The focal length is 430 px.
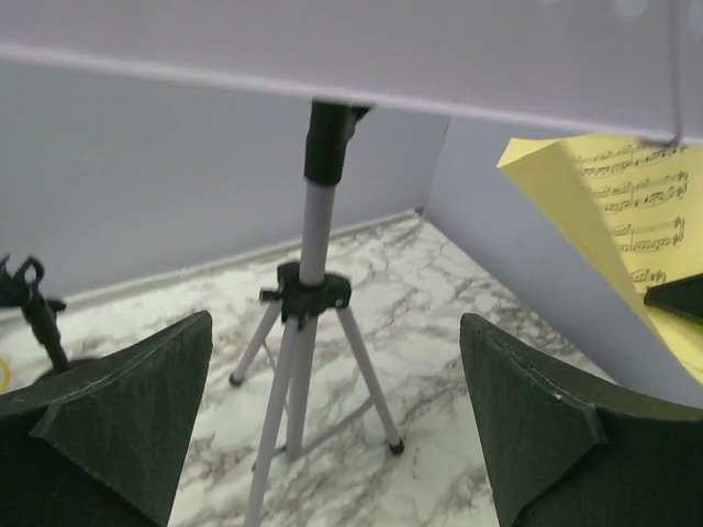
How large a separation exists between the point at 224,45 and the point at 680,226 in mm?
358

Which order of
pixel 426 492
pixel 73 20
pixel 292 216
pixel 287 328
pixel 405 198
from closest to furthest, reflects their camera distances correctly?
pixel 73 20, pixel 287 328, pixel 426 492, pixel 292 216, pixel 405 198

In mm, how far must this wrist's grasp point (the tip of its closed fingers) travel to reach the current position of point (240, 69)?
114

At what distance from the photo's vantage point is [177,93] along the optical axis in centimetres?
56.4

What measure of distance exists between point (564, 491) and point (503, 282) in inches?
33.04

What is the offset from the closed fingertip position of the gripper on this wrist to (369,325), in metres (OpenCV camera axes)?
(0.031, 0.075, 0.569)

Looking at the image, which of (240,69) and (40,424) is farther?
(240,69)

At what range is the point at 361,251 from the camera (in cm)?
86.7

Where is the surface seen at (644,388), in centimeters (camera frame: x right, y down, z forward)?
(47.3, 19.5, 69.7)

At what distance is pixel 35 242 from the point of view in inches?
23.23

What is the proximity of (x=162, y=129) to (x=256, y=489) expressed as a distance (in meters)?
0.472

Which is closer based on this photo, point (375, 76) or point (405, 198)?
point (375, 76)

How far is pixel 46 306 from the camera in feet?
1.471

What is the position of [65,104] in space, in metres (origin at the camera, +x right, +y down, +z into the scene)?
(-0.344, -0.195, 0.505)

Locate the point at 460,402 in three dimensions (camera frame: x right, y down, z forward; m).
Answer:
(0.155, 0.196, 0.631)

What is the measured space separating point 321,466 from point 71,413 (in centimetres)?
50.5

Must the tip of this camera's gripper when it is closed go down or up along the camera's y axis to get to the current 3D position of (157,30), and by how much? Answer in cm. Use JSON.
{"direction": "up", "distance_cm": 11.3}

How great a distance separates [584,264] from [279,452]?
575 mm

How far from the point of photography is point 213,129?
0.626 m

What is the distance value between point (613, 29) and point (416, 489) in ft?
1.659

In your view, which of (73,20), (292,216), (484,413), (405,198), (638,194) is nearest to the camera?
(484,413)

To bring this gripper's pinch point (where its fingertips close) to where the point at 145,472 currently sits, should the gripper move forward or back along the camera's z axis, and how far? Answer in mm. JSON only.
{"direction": "back", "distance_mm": 48}

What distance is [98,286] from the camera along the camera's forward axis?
687 millimetres

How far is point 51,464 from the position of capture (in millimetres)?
70

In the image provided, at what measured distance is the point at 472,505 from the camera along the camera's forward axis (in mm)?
521

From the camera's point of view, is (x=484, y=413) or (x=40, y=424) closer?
(x=40, y=424)

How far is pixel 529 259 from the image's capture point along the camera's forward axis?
0.824 metres
